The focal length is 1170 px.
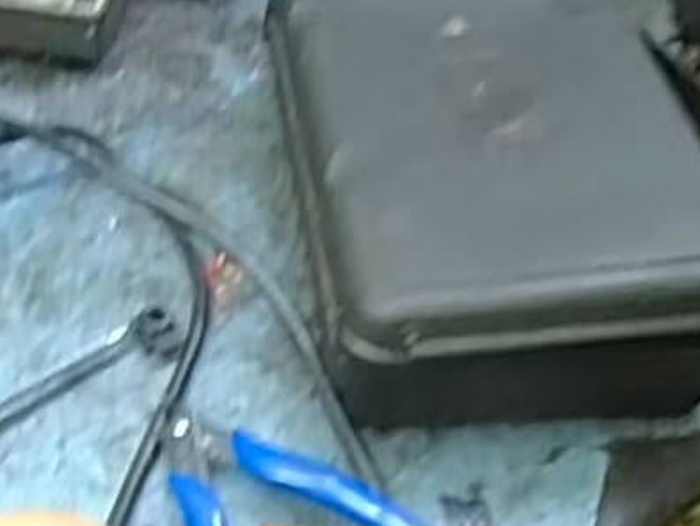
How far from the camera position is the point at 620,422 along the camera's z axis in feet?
1.549

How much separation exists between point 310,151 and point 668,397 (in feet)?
0.567

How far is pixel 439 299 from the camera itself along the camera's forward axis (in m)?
0.412

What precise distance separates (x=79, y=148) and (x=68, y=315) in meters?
0.074

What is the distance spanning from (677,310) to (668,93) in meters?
0.118

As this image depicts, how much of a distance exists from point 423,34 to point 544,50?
52mm

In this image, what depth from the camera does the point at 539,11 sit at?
1.772 ft

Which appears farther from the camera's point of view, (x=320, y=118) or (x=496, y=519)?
(x=320, y=118)

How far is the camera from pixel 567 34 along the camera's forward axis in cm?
52.9

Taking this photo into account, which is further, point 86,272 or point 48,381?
point 86,272

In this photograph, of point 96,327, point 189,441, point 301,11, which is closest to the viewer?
point 189,441

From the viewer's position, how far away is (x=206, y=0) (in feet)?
2.123

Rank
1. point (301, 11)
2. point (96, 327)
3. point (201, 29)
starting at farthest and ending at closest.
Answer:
point (201, 29) → point (301, 11) → point (96, 327)

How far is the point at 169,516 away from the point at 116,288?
113 mm

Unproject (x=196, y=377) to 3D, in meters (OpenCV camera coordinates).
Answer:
(-0.061, 0.045, 0.459)

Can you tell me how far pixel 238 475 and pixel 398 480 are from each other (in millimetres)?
61

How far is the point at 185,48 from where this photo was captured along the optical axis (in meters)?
0.616

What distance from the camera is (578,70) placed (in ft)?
1.672

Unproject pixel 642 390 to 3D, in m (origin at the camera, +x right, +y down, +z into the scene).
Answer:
(0.114, 0.050, 0.469)

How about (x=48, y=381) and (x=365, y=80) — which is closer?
(x=48, y=381)

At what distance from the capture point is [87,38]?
0.570 meters

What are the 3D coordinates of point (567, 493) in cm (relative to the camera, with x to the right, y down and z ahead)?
(8.2, 8.7, 44.7)

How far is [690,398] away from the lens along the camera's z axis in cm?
47.6
